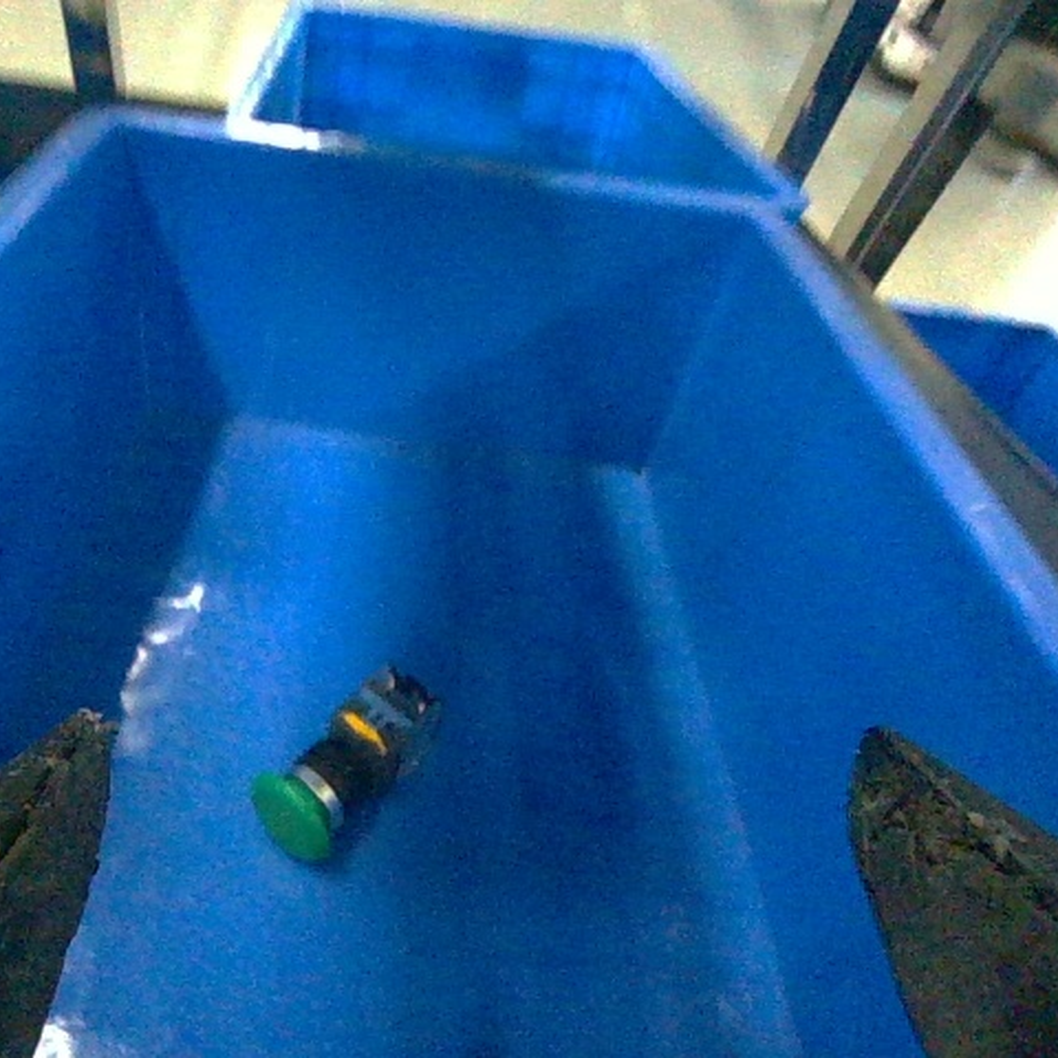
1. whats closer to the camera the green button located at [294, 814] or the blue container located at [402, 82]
green button
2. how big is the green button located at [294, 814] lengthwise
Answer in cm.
3.8
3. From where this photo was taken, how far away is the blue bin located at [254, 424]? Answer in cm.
51.0
